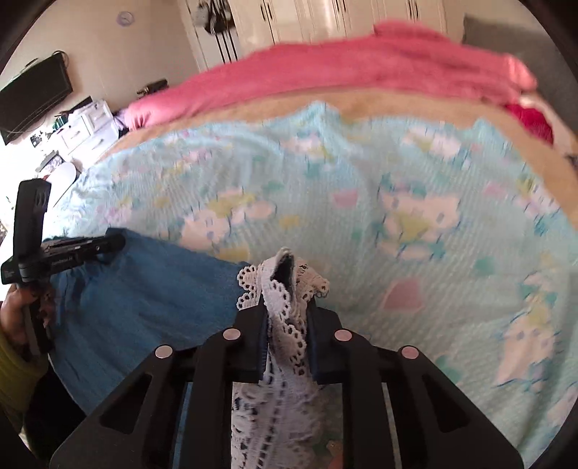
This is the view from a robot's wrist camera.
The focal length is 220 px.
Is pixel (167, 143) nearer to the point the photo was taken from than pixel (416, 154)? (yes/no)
no
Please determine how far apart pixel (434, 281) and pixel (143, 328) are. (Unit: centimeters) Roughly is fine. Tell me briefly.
Straight-line distance, pixel (434, 281) to pixel (143, 328): 23 centimeters.
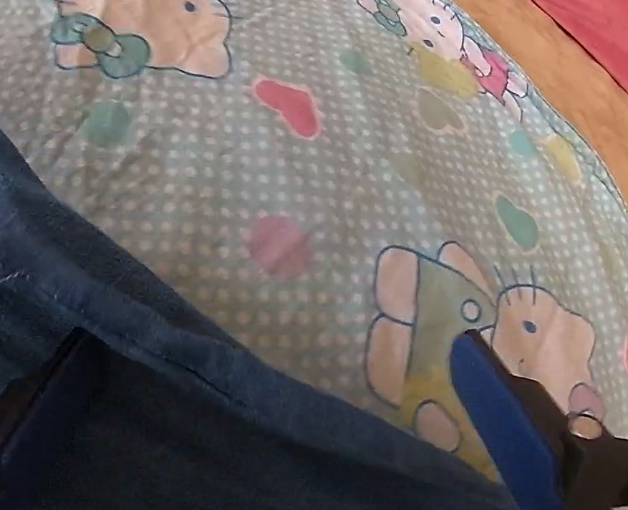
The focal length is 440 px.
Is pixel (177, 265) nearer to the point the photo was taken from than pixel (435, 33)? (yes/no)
yes
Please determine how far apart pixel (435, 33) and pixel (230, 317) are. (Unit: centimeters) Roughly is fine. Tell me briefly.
Straight-line distance, pixel (435, 33) to pixel (230, 317): 21 centimeters.
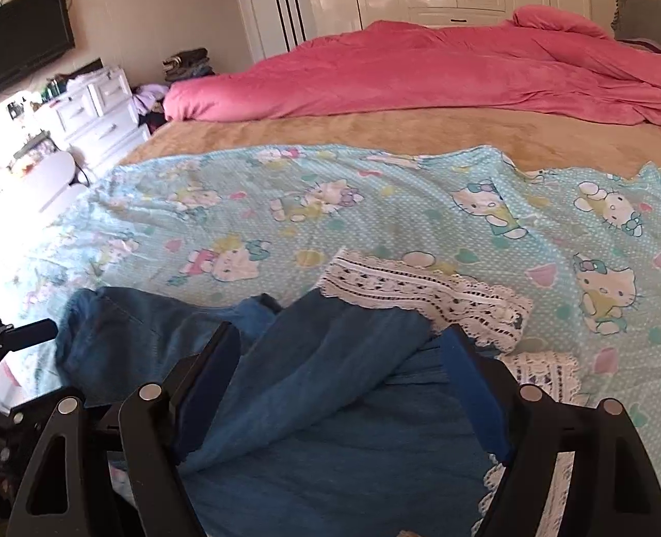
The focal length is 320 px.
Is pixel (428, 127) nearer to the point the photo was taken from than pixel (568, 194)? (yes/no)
no
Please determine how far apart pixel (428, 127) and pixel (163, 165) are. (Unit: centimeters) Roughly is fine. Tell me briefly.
Straight-line distance, pixel (428, 127) to pixel (163, 165): 60 centimeters.
